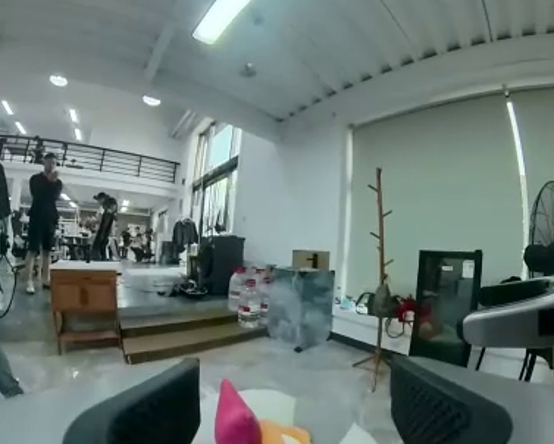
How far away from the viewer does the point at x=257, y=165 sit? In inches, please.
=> about 156.5 inches
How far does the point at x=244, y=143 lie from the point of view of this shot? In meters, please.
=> about 4.506 meters
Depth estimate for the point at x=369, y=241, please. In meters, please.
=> about 2.304 meters
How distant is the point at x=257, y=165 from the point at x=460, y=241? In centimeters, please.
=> about 330.2 centimeters
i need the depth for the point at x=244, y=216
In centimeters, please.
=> about 412.1 centimeters
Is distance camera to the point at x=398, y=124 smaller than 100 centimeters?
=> no
